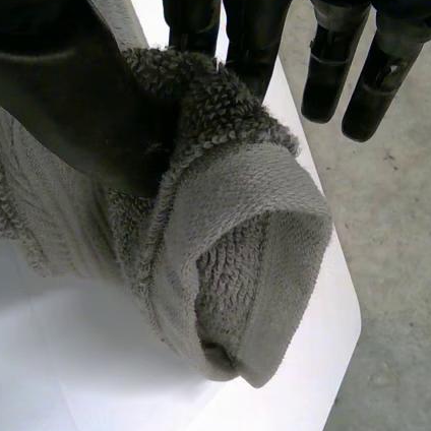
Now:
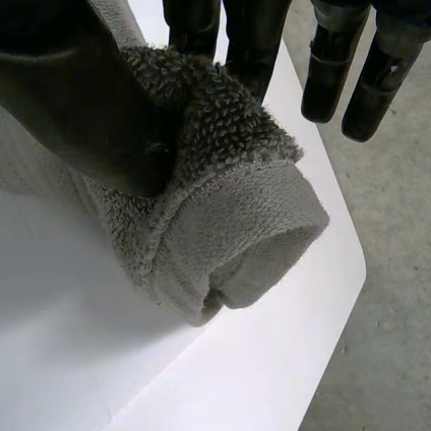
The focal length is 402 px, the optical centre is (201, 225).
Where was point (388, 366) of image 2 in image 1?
[379, 422]
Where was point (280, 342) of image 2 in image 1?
[279, 410]
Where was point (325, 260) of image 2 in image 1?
[324, 316]
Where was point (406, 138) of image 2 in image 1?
[406, 195]
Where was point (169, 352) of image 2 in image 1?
out of view
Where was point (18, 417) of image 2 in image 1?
out of view
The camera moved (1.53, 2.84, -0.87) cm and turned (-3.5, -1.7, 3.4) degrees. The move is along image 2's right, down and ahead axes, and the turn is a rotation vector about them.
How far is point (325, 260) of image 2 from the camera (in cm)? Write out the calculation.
Match in image 1: (324, 316)
Lens distortion: small
Corrected for the turn = (324, 316) rotated by (3.5, 1.7, -3.4) degrees = (340, 284)
Shift in y = 284 - 260 = 24 px
Pixels from centre = 284 - 225 = 59 px
Depth = (focal length × move down - pixels from centre × move ahead) / shift = (402 × 2.84 - 59 × (-0.87)) / 24 = (1141.68 - (-51.33)) / 24 = 1193.01 / 24 = 49.7 cm
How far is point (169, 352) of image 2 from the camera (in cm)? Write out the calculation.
Match in image 1: out of view, so can't triangulate
Depth ≈ 23.8 cm
